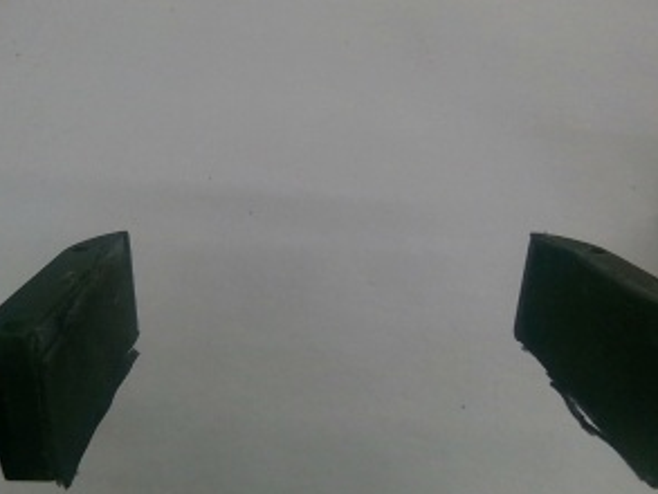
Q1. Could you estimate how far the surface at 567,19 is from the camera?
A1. 12.2 inches.

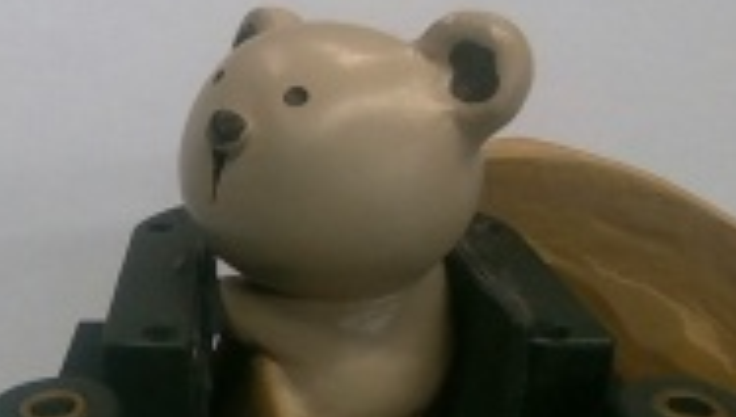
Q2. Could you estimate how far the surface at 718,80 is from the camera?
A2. 10.7 inches.

